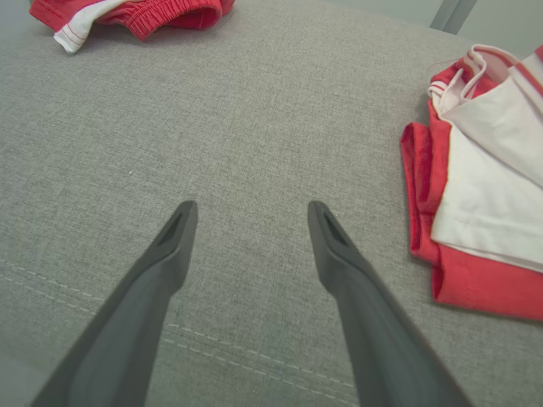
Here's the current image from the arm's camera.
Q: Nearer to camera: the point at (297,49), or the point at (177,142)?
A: point at (177,142)
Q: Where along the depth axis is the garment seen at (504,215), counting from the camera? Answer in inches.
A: 5.9
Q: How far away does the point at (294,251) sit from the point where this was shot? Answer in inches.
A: 5.7
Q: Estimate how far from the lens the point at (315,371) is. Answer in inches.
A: 5.1
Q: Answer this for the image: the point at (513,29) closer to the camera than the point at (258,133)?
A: No
